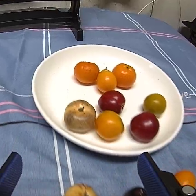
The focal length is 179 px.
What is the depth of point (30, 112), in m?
0.259
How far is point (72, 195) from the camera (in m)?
0.162
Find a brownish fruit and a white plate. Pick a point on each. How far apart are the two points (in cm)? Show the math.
Brownish fruit: pixel (80, 116), depth ≈ 22.6 cm
White plate: pixel (50, 62), depth ≈ 31.1 cm
Offset in the image plane ≈ 10.6 cm
Depth offset = 31.1 − 22.6 = 8.5 cm
Total distance = √(offset in the image plane² + depth offset²) = √(10.6² + 8.5²) = 13.6 cm
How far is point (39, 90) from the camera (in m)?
0.265
